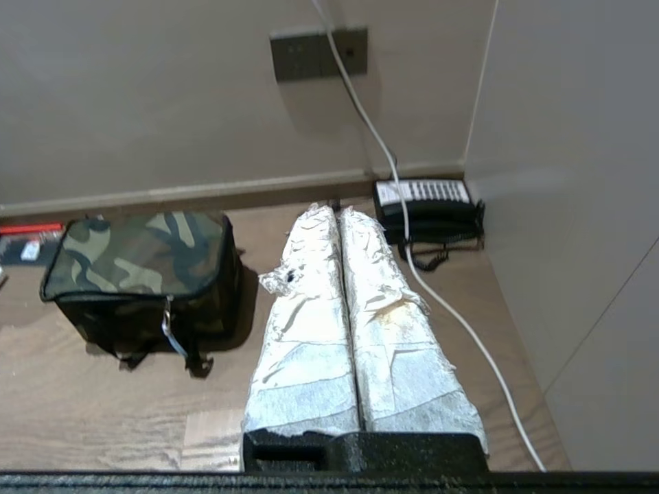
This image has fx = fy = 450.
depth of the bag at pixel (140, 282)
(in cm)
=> 74.4 centimetres
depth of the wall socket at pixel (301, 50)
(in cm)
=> 79.8 centimetres
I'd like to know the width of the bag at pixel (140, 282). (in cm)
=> 34.0 centimetres
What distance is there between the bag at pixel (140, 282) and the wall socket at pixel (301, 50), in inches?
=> 19.6 inches
